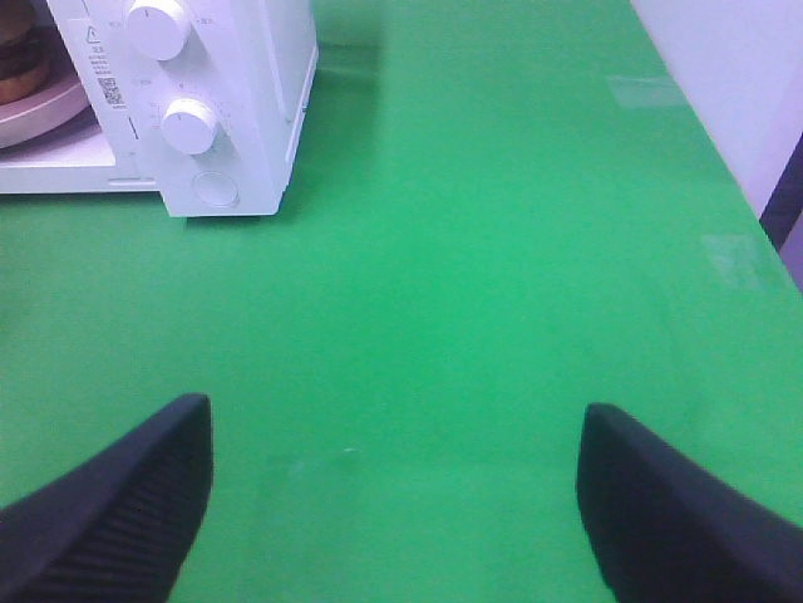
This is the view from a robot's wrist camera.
If the gripper were moved to the right, would it end up farther from the round button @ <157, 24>? Answer: Yes
Will a move to the left bring the gripper farther from the white microwave @ <177, 99>? Answer: No
